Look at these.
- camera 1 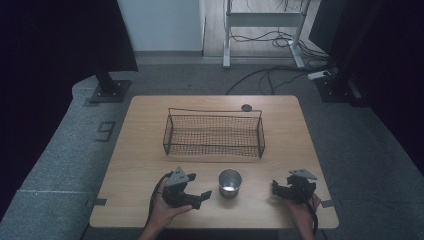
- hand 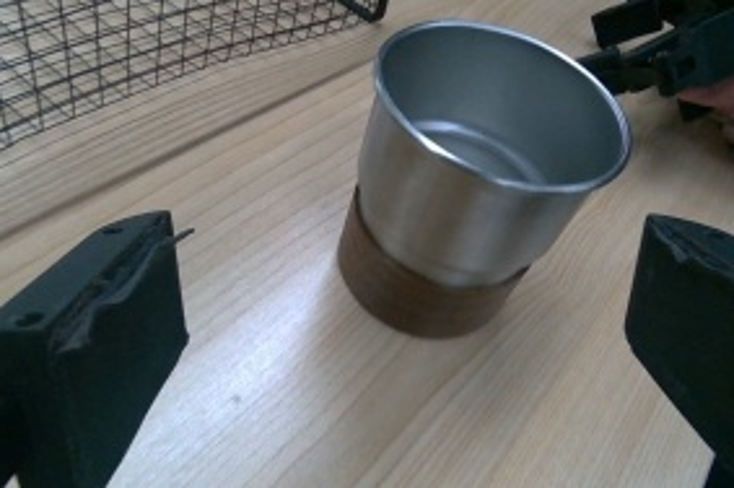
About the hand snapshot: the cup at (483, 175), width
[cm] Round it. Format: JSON {"estimate_cm": 7}
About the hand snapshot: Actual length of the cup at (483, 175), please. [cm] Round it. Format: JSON {"estimate_cm": 11}
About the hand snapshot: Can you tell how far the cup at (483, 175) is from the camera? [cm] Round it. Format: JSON {"estimate_cm": 14}
